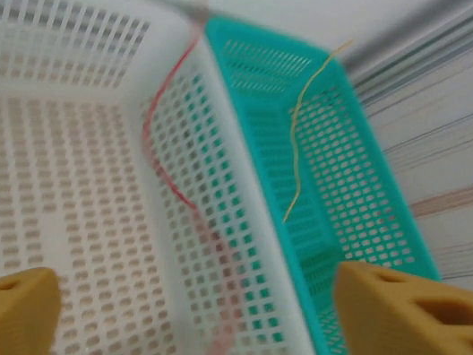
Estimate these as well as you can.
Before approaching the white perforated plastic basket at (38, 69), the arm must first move 134 millimeters left and 4 millimeters up.
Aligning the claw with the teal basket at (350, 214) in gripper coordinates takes 216 millimeters right and 214 millimeters down.
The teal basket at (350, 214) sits 443 millimeters from the gripper's fingertips.
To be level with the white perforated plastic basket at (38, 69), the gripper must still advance 230 millimeters.
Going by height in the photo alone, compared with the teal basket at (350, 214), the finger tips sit lower.
